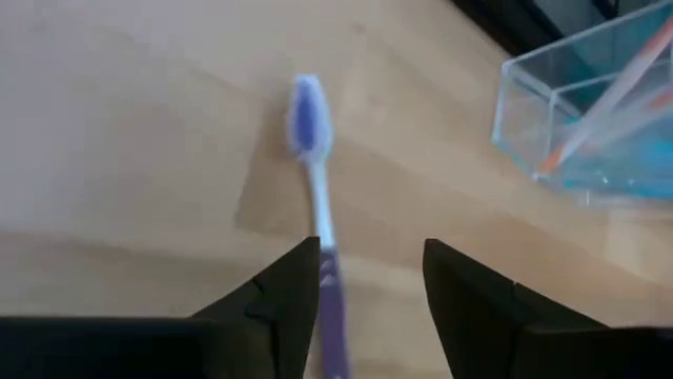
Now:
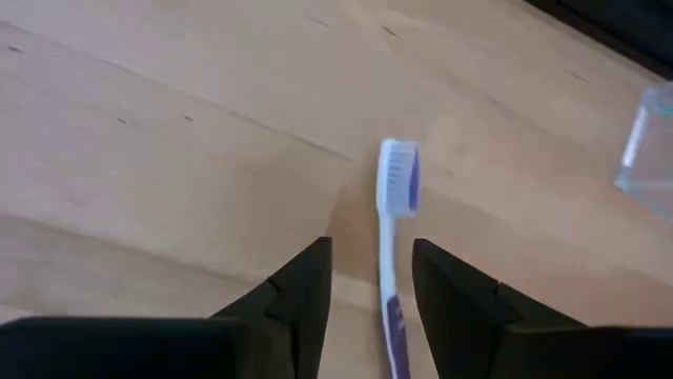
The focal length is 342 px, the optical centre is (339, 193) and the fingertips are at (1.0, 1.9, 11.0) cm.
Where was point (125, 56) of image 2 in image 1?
out of view
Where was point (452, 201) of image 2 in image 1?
[366, 149]
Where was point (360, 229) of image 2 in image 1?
[283, 180]
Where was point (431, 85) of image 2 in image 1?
[341, 30]
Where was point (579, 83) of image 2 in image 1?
[459, 49]
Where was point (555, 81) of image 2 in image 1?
[442, 45]
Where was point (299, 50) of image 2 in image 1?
out of view
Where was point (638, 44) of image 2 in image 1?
[497, 21]
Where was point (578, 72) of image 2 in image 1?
[457, 39]
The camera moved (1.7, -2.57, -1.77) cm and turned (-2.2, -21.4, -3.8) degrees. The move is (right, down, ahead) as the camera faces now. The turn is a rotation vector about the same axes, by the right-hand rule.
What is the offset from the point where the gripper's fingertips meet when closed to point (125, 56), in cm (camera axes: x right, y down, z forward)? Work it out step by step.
Same point in image 1: out of view, so can't triangulate
Depth by eye: about 12.5 cm
Right of the camera = (x - centre x) * depth / focal length = (125 - 339) * 12.5 / 342 = -7.8 cm
Down from the camera = (y - centre y) * depth / focal length = (56 - 193) * 12.5 / 342 = -5.0 cm
From the fingertips = (right, down, depth) - fingertips = (-7.8, -5.0, 12.5) - (1.0, 1.9, 11.0) = (-8.8, -6.9, 1.5) cm
If I closed now, would that point be between the fingertips? no
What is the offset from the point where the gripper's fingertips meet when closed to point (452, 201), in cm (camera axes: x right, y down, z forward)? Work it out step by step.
Same point in image 1: (366, 149)
Lens distortion: small
With the camera's turn undone = (366, 149) rotated by (2.2, 21.4, 3.8) degrees = (510, 137)
Disparity in y = 137 - 201 = -64 px
Pixels from centre = 137 - 193 = -56 px
Depth = (focal length * move down - pixels from centre * move ahead) / disparity = (342 * (-2.57) - (-56) * (-1.77)) / (-64) = (-878.94 - 99.12) / (-64) = -978.06 / (-64) = 15.3 cm
Right of the camera = (x - centre x) * depth / focal length = (452 - 339) * 15.3 / 342 = 5.1 cm
Down from the camera = (y - centre y) * depth / focal length = (201 - 193) * 15.3 / 342 = 0.4 cm
From the fingertips = (right, down, depth) - fingertips = (5.1, 0.4, 15.3) - (1.0, 1.9, 11.0) = (4.1, -1.5, 4.3) cm
If I closed now, would that point be between the fingertips? no
